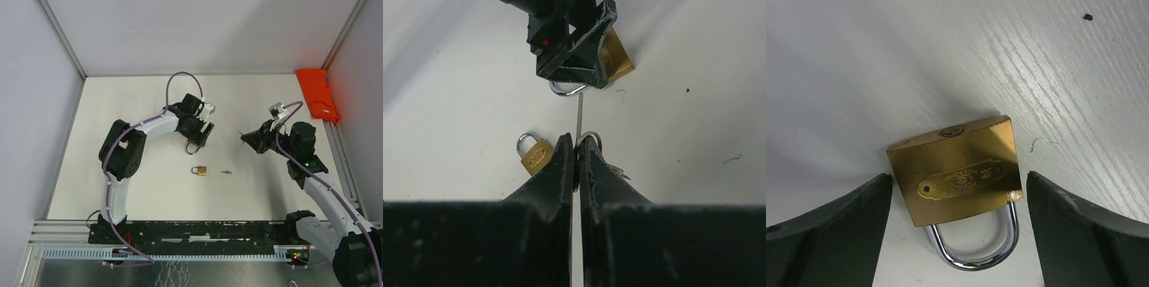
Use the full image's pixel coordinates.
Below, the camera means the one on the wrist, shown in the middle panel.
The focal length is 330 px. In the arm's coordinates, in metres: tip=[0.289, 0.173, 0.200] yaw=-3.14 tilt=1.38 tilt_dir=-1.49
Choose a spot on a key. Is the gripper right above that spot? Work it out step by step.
Key: pixel (578, 115)
Where the gripper would land: (658, 210)
Error right in the picture ≈ -0.081 m
Error up in the picture ≈ 0.113 m
Picture right, in the arm's axes = (cos(yaw), sin(yaw)) = (cos(-3.14), sin(-3.14)) = (-1.000, -0.002)
Picture up, in the arm's axes = (-sin(yaw), cos(yaw)) = (0.002, -1.000)
Move = error right × picture right + error up × picture up = -0.081 × (-1.000, -0.002) + 0.113 × (0.002, -1.000) = (0.081, -0.113) m
Target = tip + move = (0.289, 0.173) + (0.081, -0.113) = (0.370, 0.060) m
Distance to move = √(0.081² + (-0.113)²) = 0.139 m
Lined up (within 0.02 m)? 0.139 ≥ 0.02, so no
